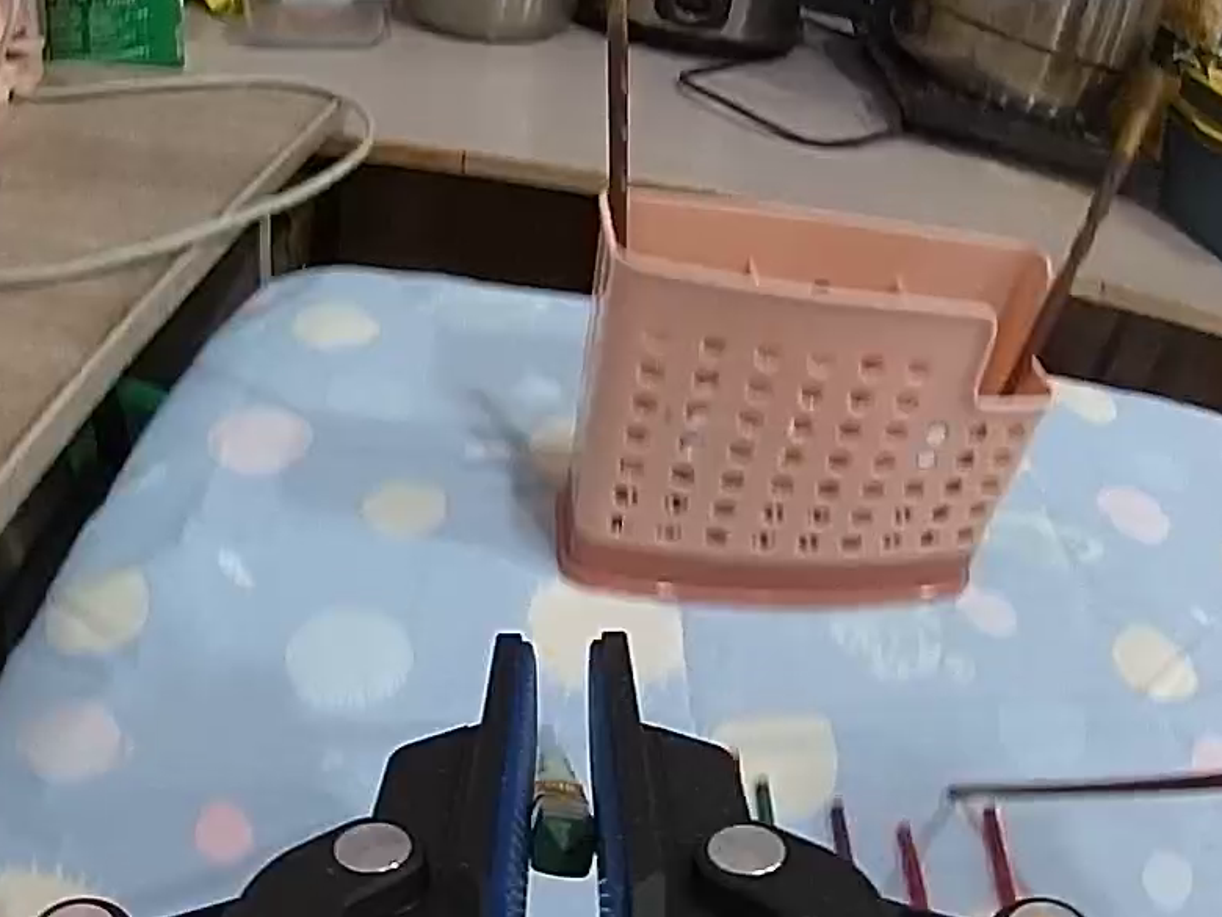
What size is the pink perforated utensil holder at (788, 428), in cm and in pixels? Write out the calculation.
Real span ≈ 16.0 cm
Edge pixels: (783, 604), (839, 216)
Apparent span = √((839 - 783)² + (604 - 216)²) = 392 px
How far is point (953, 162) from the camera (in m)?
0.787
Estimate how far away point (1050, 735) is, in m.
0.342
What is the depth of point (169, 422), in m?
0.433
